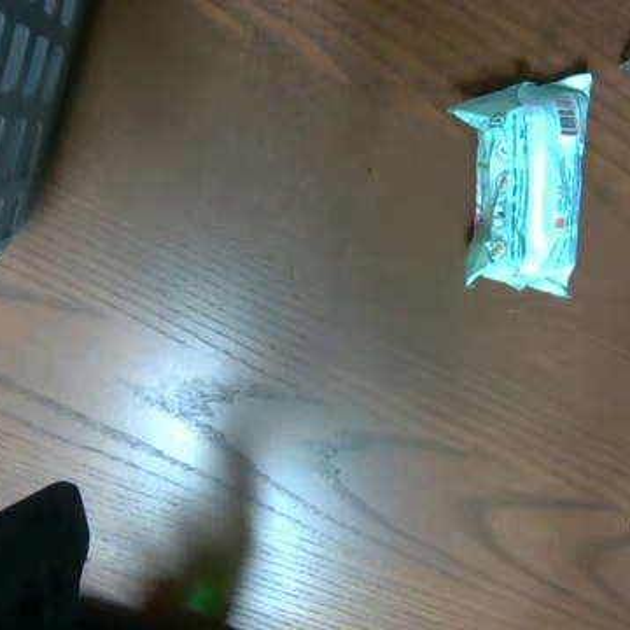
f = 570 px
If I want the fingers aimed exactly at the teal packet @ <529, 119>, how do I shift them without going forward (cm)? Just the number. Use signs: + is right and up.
[+9.1, +3.4]
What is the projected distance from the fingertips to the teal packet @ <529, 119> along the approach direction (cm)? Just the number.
24.4
